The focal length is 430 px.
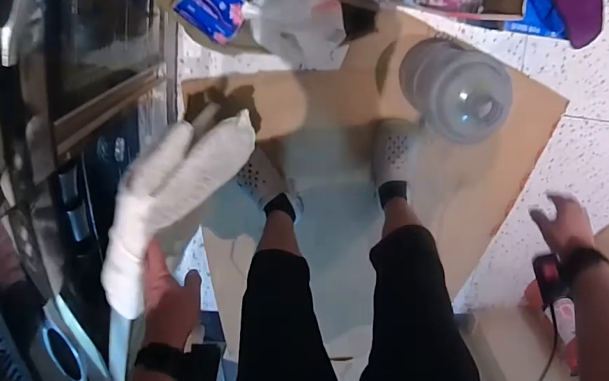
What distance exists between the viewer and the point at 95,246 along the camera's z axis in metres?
0.79

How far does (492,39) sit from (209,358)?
3.250 feet

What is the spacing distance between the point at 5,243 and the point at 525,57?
1.25 metres

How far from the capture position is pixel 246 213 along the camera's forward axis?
119.1cm

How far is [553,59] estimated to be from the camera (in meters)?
1.00

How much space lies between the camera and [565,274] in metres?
0.48

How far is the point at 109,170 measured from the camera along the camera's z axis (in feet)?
2.97

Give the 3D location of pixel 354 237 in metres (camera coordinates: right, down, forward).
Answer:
(0.143, 0.136, 1.228)

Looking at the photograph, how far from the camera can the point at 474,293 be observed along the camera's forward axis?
52.39 inches

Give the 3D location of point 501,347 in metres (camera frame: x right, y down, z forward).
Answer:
(0.616, 0.519, 1.208)

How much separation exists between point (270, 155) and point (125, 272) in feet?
2.06

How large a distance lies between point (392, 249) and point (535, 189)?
0.62 meters

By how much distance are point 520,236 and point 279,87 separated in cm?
87.0

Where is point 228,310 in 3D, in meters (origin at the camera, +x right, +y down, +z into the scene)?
(-0.247, 0.383, 1.326)

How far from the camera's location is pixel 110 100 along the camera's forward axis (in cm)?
64.1

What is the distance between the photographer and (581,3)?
66.2 centimetres

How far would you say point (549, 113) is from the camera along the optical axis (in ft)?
3.48
